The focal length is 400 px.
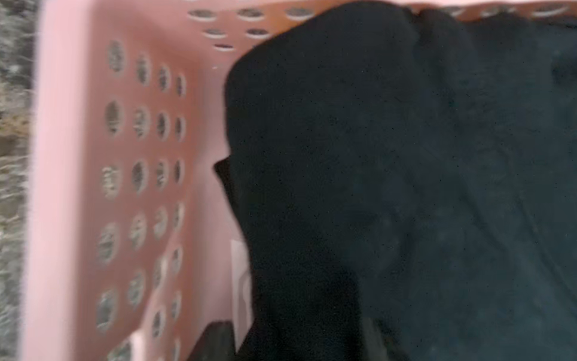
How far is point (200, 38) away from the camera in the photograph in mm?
128

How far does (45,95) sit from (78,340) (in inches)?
2.00

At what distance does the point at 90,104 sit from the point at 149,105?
0.091 feet

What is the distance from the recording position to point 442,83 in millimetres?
104

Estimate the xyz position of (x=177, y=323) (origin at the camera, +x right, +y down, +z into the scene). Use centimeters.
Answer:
(-3.8, 4.4, 14.8)

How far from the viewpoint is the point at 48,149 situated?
90 millimetres

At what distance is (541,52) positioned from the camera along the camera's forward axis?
0.105 metres

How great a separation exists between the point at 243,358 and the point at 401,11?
9.3cm

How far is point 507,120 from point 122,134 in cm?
10.3

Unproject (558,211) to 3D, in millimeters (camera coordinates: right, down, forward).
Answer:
(72, 7, 108)

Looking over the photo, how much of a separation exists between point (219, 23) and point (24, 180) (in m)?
0.120

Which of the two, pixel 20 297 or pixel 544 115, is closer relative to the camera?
pixel 544 115

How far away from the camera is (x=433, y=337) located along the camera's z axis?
108 millimetres

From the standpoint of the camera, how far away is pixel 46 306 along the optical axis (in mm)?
92

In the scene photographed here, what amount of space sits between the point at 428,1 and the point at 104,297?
10.9 centimetres

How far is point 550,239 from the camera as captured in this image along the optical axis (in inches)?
4.25

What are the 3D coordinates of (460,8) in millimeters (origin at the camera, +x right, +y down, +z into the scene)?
(48, -45, 106)

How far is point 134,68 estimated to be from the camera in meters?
0.112

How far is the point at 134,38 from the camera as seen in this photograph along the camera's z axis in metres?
0.109
